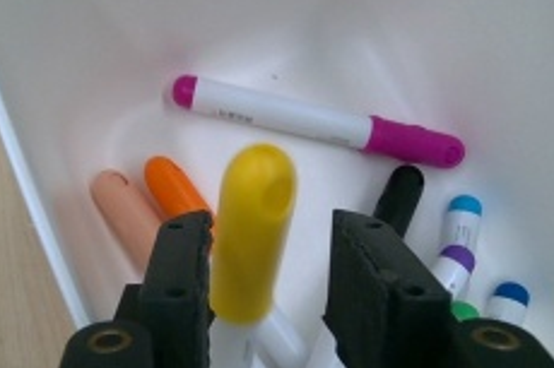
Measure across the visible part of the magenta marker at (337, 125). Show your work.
True span ≈ 13.5 cm
Endpoints: (175, 89), (464, 154)
Span in the image = sqrt((464 - 175)^2 + (154 - 89)^2) = 296 px
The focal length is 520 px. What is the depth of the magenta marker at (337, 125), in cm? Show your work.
Depth = focal length * true span / span in the image = 520 * 13.5 / 296 = 23.7 cm
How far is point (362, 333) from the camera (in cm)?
8.4
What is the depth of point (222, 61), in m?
0.240
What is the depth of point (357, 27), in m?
0.250
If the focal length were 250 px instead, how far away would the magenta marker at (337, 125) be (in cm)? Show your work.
Depth = focal length * true span / span in the image = 250 * 13.5 / 296 = 11.4 cm
